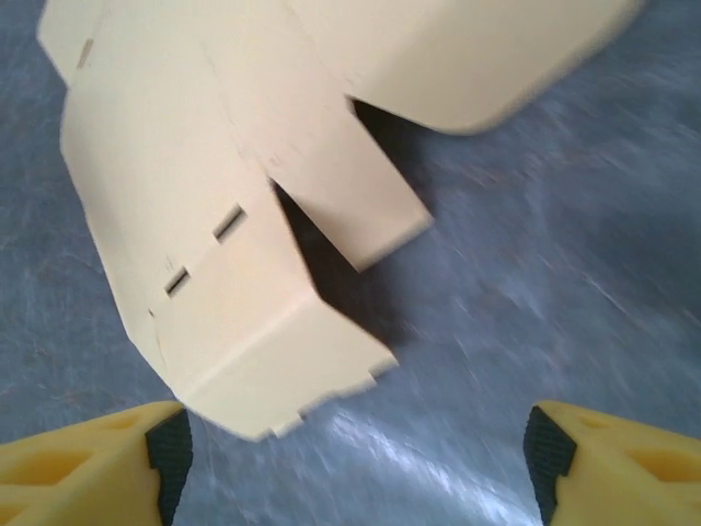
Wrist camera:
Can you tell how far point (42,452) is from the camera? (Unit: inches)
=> ~2.7 in.
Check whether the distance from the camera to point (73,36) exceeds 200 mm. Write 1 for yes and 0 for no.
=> 1
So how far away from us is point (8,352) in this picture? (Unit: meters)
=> ~0.352 m.
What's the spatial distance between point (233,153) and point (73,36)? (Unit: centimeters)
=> ~15.8 cm.
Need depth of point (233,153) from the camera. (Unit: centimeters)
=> ~16.6 cm.
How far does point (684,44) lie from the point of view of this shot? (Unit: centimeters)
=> ~11.5 cm.
